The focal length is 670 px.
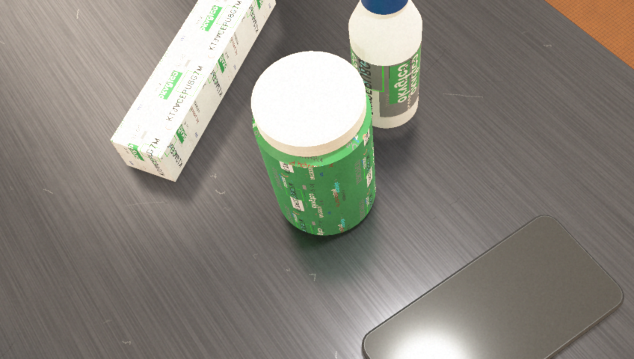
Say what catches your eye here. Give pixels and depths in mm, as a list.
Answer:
- phone [505, 302]: 421 mm
- jar [316, 140]: 359 mm

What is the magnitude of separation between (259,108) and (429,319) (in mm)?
171

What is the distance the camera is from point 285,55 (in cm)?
54.2

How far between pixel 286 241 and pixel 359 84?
140 mm

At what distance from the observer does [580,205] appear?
1.495ft

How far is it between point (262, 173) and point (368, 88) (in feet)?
0.329

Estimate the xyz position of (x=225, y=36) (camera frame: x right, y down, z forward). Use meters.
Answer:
(-0.070, -0.109, 0.510)

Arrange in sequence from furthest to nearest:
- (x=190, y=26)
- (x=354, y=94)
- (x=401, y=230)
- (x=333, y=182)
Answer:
(x=190, y=26) → (x=401, y=230) → (x=333, y=182) → (x=354, y=94)

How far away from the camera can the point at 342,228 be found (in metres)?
0.453

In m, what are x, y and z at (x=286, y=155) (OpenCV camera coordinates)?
(-0.017, -0.013, 0.375)

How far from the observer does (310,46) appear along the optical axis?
54.4cm

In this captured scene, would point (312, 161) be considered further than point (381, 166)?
No

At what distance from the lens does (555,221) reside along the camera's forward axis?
443 millimetres

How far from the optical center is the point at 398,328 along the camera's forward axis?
1.380 ft

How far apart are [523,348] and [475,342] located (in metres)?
0.028

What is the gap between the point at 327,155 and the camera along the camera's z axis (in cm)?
37.2

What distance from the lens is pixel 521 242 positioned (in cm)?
43.9
